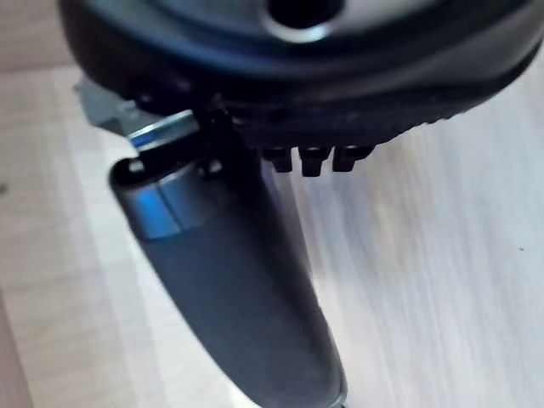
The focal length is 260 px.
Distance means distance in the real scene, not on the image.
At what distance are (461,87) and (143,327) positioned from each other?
1.323ft

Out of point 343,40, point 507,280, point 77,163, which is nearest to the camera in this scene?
point 343,40

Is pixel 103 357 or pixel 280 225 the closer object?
pixel 280 225

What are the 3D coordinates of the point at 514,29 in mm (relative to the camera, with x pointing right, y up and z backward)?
(38, 29, -40)

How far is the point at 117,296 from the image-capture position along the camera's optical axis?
0.33m

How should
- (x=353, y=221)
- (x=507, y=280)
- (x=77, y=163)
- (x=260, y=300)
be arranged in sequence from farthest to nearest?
(x=77, y=163) → (x=353, y=221) → (x=507, y=280) → (x=260, y=300)

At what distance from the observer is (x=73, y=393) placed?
0.33m

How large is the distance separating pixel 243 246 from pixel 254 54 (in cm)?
4.0

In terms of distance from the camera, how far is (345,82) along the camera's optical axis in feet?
0.15

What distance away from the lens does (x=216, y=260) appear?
0.06 meters

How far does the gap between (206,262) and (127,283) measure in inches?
12.97

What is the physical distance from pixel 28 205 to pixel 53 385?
23.4cm

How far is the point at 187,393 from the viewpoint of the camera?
0.36 m

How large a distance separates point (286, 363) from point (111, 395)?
40.8cm

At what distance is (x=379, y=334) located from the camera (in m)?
0.25

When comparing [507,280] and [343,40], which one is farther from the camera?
[507,280]

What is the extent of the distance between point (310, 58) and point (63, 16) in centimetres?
4.0

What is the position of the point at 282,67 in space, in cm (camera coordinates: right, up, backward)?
(0.1, 2.4, -4.4)

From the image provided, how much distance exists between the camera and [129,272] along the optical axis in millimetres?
325

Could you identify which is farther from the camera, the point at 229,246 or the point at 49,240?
the point at 49,240

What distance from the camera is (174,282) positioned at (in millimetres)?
63

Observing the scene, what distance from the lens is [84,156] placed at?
0.30 meters

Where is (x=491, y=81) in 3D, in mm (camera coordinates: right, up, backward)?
(42, 25, -50)
